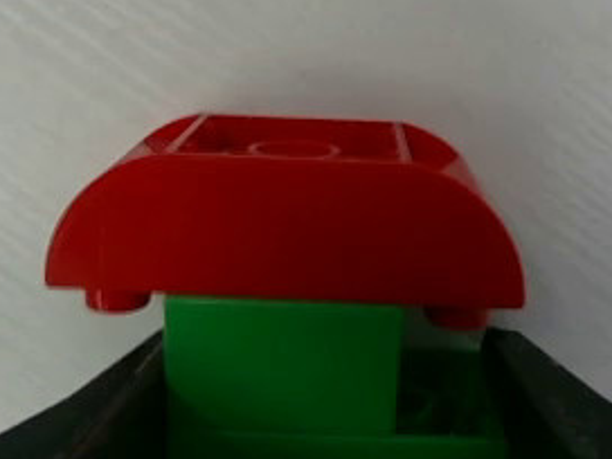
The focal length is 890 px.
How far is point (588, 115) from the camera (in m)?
0.139
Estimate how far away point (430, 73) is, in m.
0.138
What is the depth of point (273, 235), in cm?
10.8
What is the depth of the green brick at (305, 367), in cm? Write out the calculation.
Actual size ≈ 3.0 cm
Edge pixels: (165, 362), (396, 371)
Apparent size = √((396 - 165)² + (371 - 362)²) = 231 px
Distance from the camera = focal length · actual size / apparent size = 890 · 3.0 / 231 = 11.6 cm
